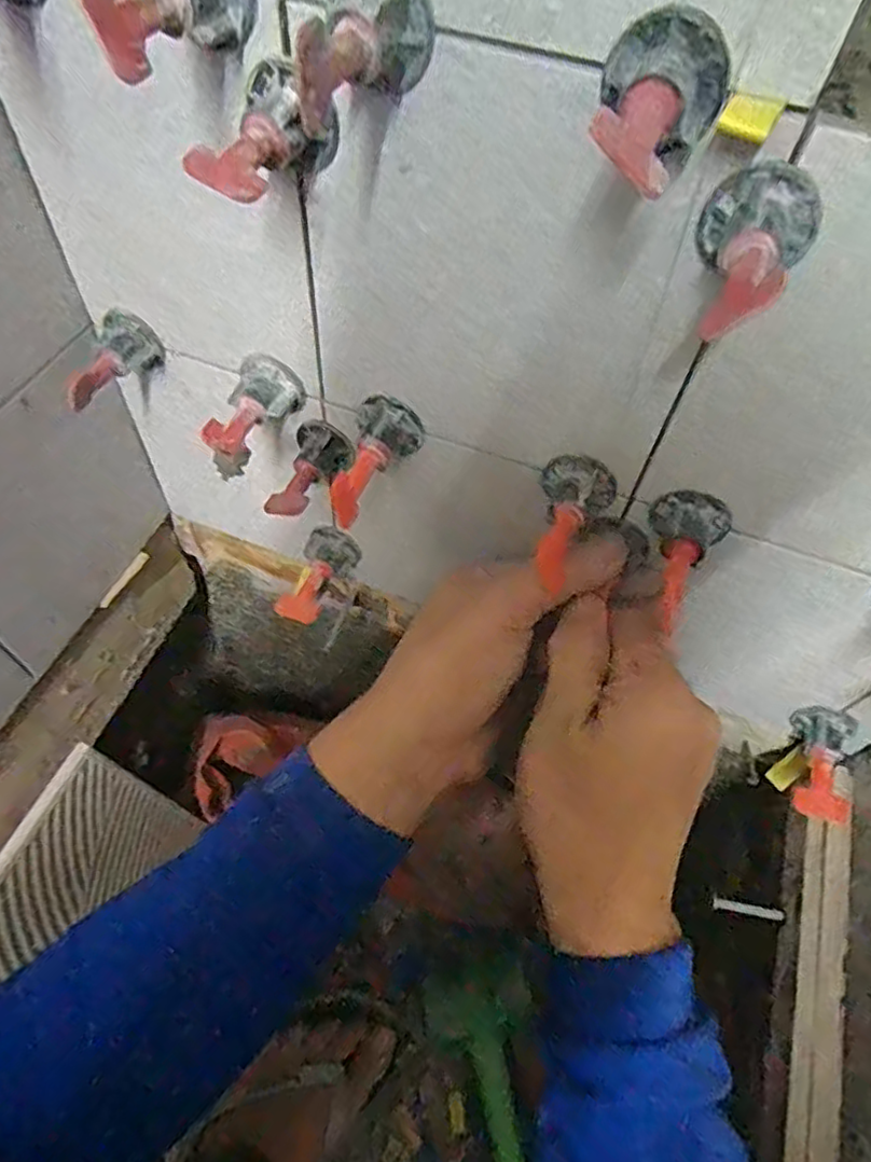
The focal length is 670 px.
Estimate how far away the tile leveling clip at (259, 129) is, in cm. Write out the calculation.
Opposite edges: (291, 61), (195, 180)
Actual size ≈ 4.7 cm
Size in pixels = √((291 − 195)² + (180 − 61)²) = 153 px
Distance from the camera = focal length × actual size ÷ size in pixels = 670 × 4.7 ÷ 153 = 20.6 cm
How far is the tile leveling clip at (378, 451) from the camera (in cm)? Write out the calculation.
Opposite edges: (420, 419), (333, 518)
Actual size ≈ 6.0 cm
Size in pixels = √((420 − 333)² + (518 − 419)²) = 132 px
Distance from the camera = focal length × actual size ÷ size in pixels = 670 × 6.0 ÷ 132 = 30.5 cm
